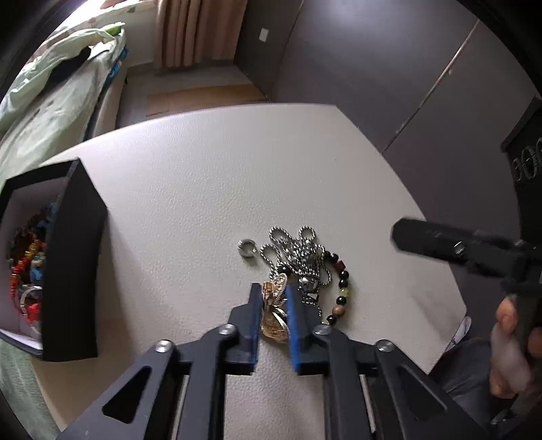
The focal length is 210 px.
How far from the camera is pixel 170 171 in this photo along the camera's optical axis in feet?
0.515

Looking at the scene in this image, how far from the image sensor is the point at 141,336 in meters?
0.100

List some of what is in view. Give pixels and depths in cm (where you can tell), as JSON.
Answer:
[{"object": "tabletop", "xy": [190, 176], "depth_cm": 16.0}, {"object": "small silver ring", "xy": [246, 248]}, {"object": "gold ornament", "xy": [275, 320], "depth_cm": 11.8}, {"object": "silver ball chain", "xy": [298, 252]}, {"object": "black box", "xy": [73, 264]}]

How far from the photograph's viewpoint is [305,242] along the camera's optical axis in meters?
0.158

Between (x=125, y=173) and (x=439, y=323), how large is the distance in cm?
33.7

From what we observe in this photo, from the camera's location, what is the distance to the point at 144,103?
816 mm

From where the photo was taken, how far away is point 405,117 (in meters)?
0.442

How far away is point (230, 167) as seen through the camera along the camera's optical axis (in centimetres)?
17.3

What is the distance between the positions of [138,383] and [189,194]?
0.137 m

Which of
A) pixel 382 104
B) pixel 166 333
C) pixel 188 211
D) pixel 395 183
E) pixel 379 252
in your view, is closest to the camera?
pixel 166 333

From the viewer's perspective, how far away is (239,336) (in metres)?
0.077

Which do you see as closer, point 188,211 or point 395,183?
point 188,211

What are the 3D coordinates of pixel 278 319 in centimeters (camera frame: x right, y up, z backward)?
(0.4, -5.0, -11.7)

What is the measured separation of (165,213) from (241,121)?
13.6 cm

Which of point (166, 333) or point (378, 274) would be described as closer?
point (166, 333)

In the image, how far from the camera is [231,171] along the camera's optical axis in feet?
0.565

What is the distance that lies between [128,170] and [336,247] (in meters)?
0.193

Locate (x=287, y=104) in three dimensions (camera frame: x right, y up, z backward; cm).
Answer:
(2.0, 17.8, -24.4)
